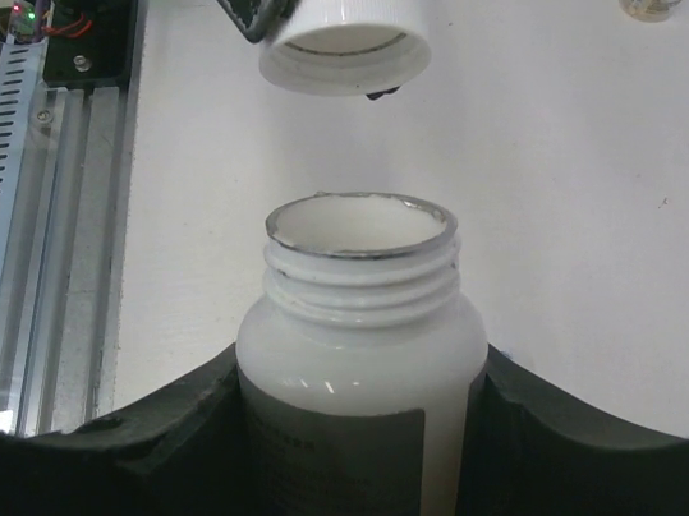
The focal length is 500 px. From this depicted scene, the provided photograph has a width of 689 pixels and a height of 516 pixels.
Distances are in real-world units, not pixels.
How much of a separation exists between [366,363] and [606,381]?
0.301 m

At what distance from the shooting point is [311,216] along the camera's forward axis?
0.329 feet

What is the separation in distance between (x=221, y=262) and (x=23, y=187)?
0.177 metres

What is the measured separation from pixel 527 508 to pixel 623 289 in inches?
12.65

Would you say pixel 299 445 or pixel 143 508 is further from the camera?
pixel 299 445

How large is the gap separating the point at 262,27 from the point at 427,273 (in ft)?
0.202

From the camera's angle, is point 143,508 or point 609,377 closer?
point 143,508

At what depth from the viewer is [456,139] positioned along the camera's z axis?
397 millimetres

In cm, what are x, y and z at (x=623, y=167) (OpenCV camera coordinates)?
(22.0, -7.1, 38.2)

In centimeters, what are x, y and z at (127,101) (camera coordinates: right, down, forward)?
(-18.3, -13.2, 43.0)

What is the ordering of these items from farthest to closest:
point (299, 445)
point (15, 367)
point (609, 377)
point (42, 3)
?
point (42, 3) → point (15, 367) → point (609, 377) → point (299, 445)

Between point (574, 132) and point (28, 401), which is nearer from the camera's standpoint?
point (28, 401)

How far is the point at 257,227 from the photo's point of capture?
375mm

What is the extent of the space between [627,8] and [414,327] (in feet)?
1.624

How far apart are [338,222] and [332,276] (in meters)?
0.025

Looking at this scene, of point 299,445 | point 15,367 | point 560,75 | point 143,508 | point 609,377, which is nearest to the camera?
point 143,508

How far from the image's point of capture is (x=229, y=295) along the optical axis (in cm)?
35.6

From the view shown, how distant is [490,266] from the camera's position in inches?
13.99

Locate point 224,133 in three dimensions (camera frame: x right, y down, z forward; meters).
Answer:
(-0.097, -0.100, 0.410)

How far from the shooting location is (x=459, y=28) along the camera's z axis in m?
0.442

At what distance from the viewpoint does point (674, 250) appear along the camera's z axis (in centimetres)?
35.3

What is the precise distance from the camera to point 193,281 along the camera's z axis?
14.24 inches

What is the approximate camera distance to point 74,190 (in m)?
0.399
